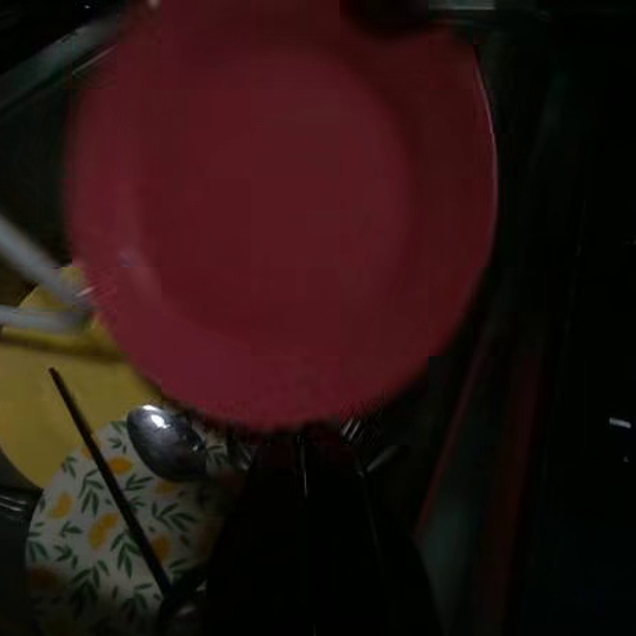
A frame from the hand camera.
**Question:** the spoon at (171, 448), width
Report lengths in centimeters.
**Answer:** 3.8 cm.

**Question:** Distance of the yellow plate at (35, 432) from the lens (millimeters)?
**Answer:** 399 mm.

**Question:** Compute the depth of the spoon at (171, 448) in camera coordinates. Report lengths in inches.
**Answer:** 15.0 in.

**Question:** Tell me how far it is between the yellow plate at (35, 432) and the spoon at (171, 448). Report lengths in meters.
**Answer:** 0.101 m.

